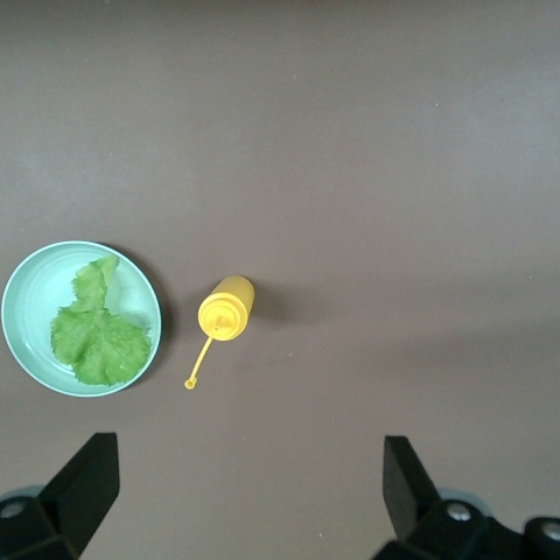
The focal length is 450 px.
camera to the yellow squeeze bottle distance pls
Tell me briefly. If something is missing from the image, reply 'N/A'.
426 millimeters from the camera.
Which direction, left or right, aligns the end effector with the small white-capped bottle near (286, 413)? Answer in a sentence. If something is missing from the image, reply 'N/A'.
N/A
